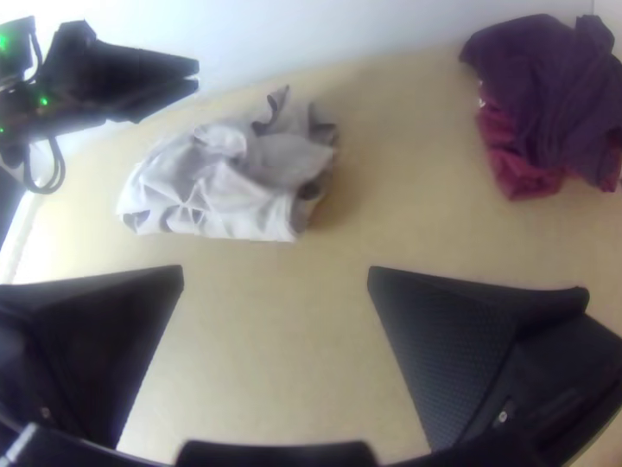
At what distance from the camera does the shirt @ x=230, y=177 appear? Round it. I'd estimate 28 centimeters.
Quick one: depth of point x=264, y=155? Round it. Approximately 30 centimeters.
Quick check: how far is point x=483, y=258 from point x=264, y=155? Round it. About 24 centimeters.
Estimate how far point x=84, y=100 lies from the shirt @ x=230, y=177 in the physical scene. Round it. Around 16 centimeters.
Tell me the distance between the camera and point x=483, y=258. Round it. 24 centimeters, roughly.
